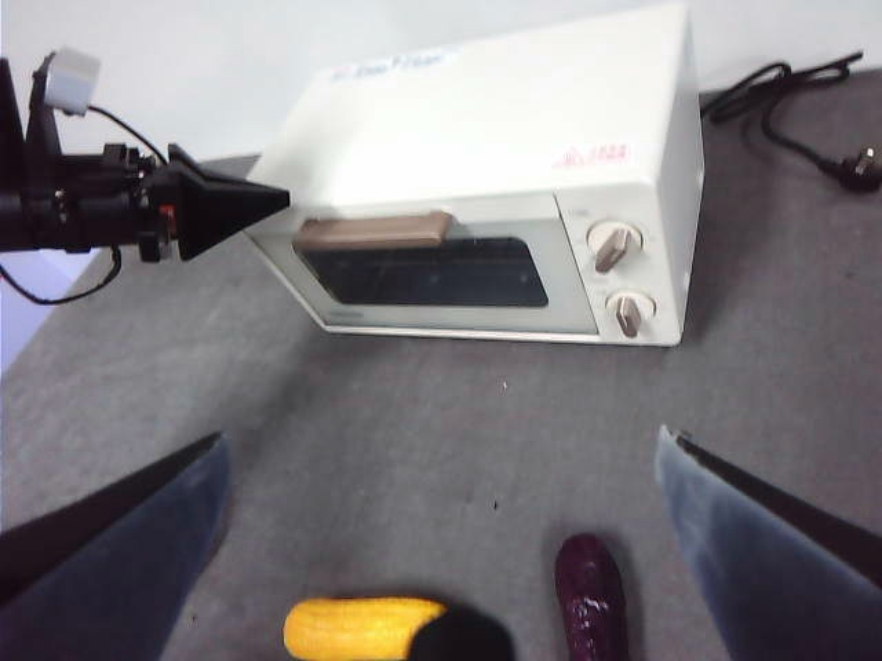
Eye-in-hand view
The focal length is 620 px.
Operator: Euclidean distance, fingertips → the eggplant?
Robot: ~12.4 inches.
